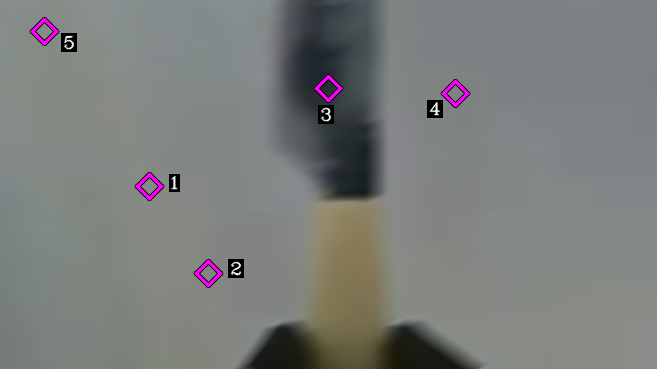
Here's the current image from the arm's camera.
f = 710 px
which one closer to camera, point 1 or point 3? point 3
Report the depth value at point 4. 14.7 centimeters
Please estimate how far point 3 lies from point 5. 9.4 centimeters
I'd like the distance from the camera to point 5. 15.3 centimeters
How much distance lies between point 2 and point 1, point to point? 2.7 centimeters
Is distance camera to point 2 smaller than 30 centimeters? yes
